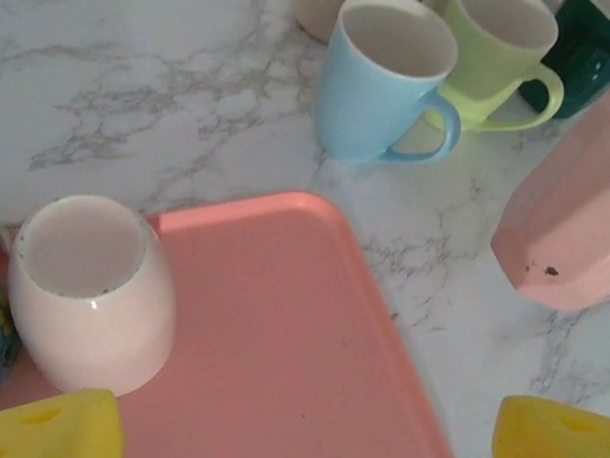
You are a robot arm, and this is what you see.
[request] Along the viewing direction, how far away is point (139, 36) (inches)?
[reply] 17.2 in
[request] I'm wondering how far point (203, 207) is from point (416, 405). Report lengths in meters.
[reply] 0.186 m
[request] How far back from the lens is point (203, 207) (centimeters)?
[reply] 35.6 cm
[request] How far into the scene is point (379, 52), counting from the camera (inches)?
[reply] 15.3 in
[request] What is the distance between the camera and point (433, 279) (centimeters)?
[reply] 38.8 cm
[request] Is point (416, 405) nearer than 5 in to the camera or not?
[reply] No
